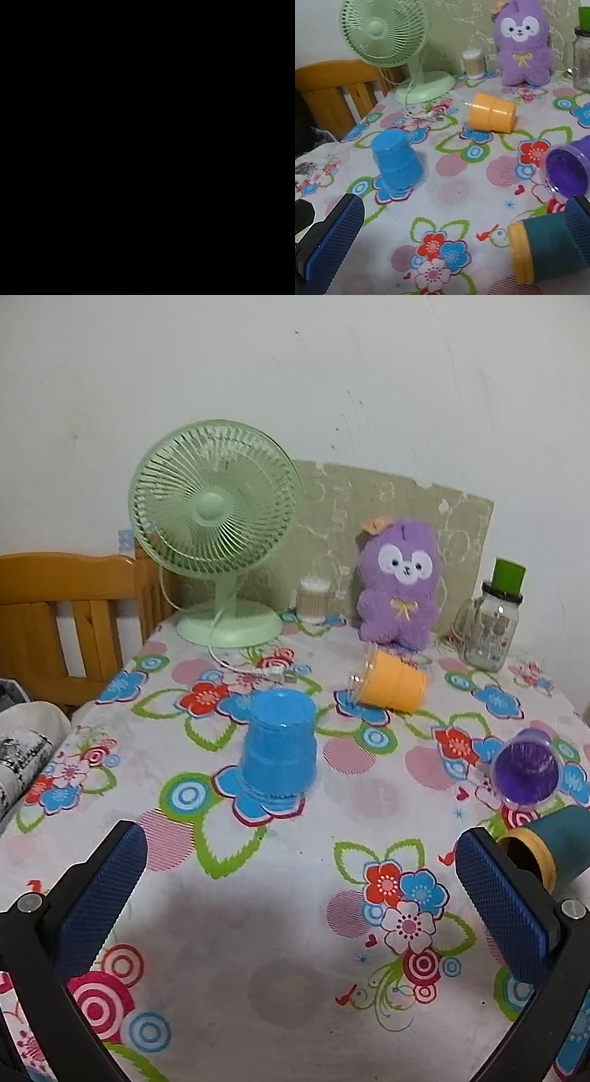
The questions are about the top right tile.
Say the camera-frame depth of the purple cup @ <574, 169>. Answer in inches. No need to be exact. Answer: It's 12 inches away.
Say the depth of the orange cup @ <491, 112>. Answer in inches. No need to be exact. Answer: It's 16 inches away.
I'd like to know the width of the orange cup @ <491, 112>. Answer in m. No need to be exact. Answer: Something like 0.08 metres.
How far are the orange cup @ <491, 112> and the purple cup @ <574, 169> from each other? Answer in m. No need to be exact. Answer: My estimate is 0.16 metres.
